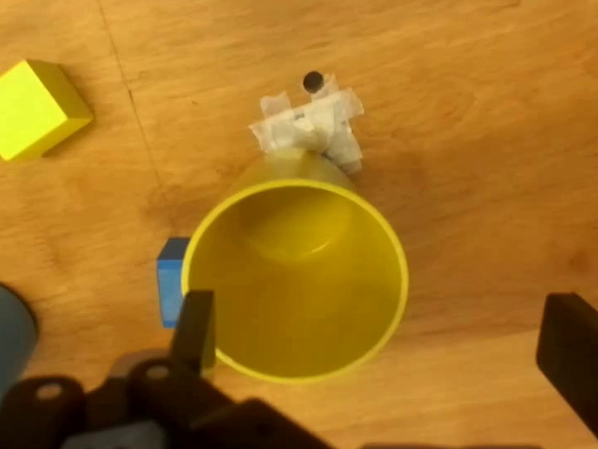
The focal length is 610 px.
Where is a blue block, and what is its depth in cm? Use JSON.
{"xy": [164, 270], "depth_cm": 26.9}
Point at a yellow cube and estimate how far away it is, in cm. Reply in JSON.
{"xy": [28, 110], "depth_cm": 24.6}
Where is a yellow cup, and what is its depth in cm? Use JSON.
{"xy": [297, 257], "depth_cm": 28.7}
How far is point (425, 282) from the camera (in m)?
0.297
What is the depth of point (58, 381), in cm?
10.9
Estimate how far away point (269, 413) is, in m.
0.095
